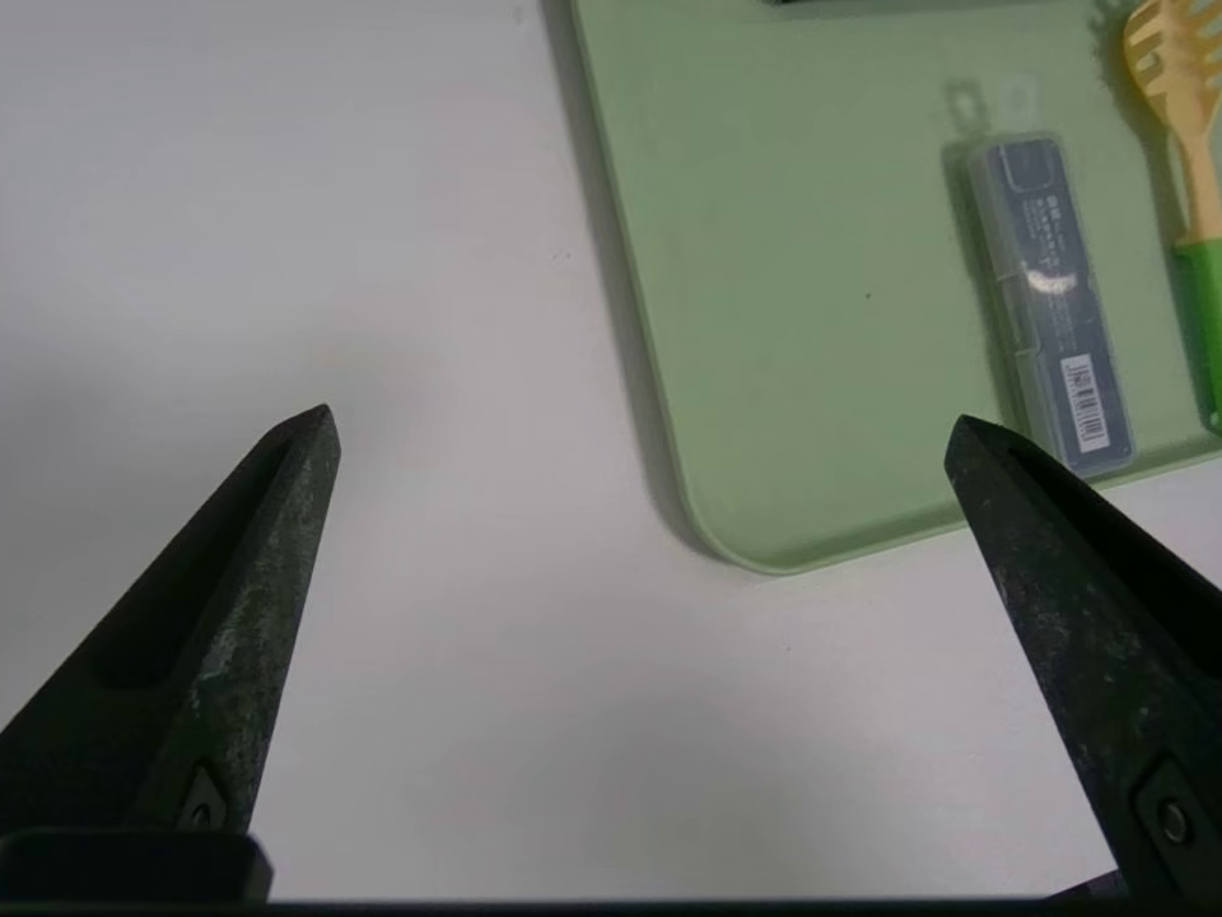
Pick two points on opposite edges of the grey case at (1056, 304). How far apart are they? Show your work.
Real size ≈ 3.5 cm
Endpoints: (1004, 317), (1097, 294)
Size in the image = √((1097 − 1004)² + (317 − 294)²) = 96 px
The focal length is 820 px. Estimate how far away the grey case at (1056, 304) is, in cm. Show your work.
Distance = focal length × real size ÷ size in the image = 820 × 3.5 ÷ 96 = 29.9 cm
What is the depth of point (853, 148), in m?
0.29
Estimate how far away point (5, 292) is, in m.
0.23
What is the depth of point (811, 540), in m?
0.28
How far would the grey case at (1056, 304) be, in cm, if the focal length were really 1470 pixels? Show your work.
Distance = focal length × real size ÷ size in the image = 1470 × 3.5 ÷ 96 = 53.6 cm
